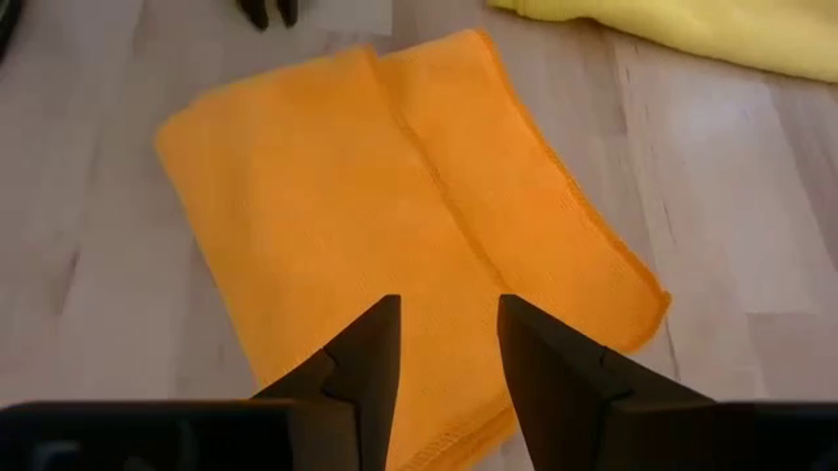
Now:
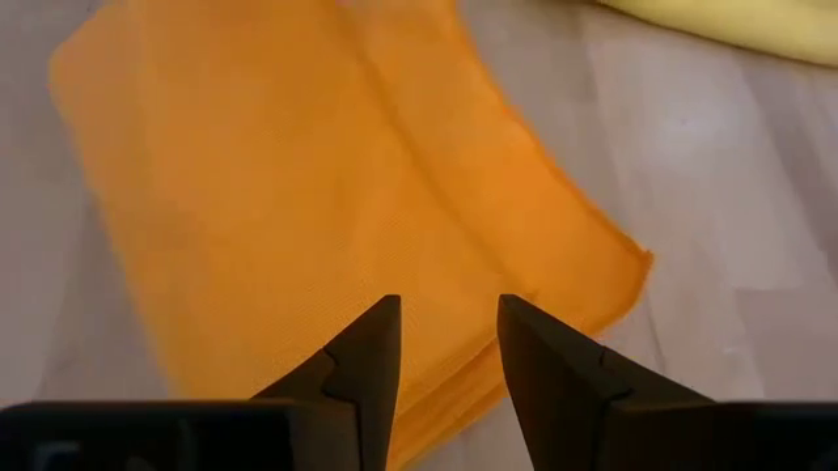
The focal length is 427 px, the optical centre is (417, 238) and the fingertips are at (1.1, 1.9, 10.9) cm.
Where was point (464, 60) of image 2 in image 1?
[506, 105]
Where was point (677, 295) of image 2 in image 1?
[694, 323]
